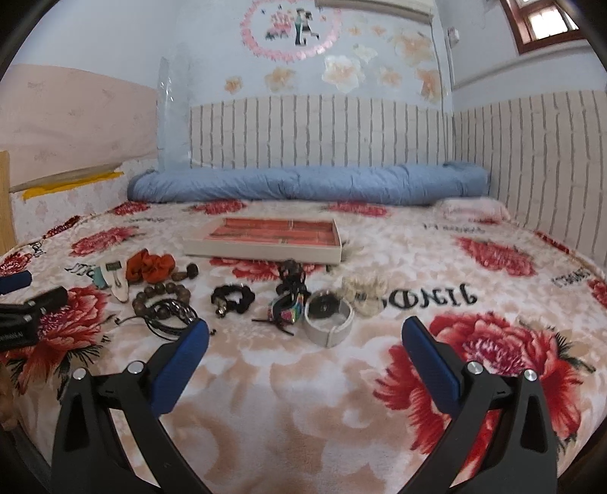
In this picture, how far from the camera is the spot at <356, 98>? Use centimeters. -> Around 124.5 centimeters.
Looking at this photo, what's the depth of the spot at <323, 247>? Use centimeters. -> Around 43.6 centimeters.
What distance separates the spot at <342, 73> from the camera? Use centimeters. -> Around 118.3 centimeters.
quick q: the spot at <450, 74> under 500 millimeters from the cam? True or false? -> False.
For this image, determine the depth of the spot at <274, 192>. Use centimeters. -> Around 105.6 centimeters.
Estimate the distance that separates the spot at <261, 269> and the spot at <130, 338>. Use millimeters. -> Around 259 millimeters.
